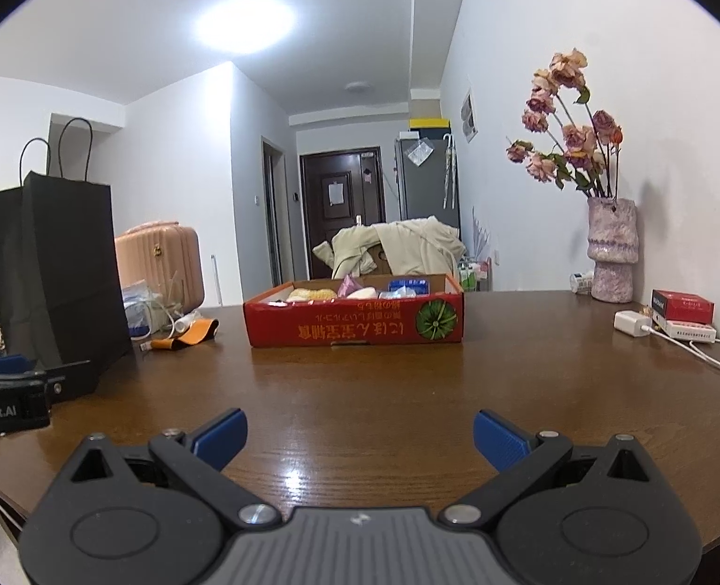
camera-nearest of the surface at 274,264 and the surface at 118,243 ... the surface at 118,243
the surface at 521,257 z-depth ... 1.6 m
distance camera to the surface at 400,90 ... 3.8 m
camera-to-surface at 246,169 distance ... 3.1 m
nearest to cam (the surface at 157,572|the surface at 342,419) ... the surface at 157,572
straight-line distance the surface at 400,90 to the surface at 157,572 ... 4.6 m
